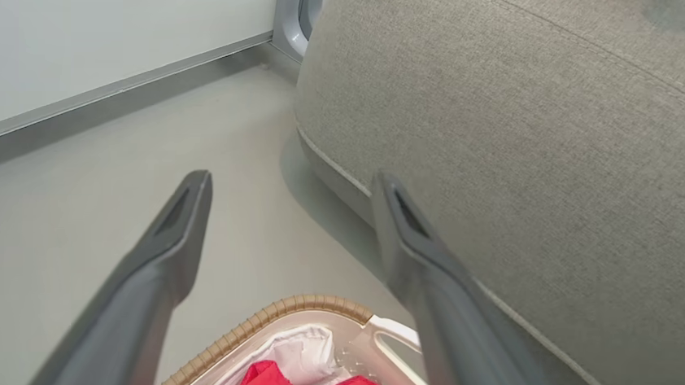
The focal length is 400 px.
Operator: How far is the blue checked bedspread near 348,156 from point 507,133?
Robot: No blue checked bedspread in view.
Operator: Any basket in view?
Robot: Yes.
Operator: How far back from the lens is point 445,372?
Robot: Approximately 7.1 centimeters.
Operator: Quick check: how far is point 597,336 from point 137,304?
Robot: Approximately 37.0 centimeters.
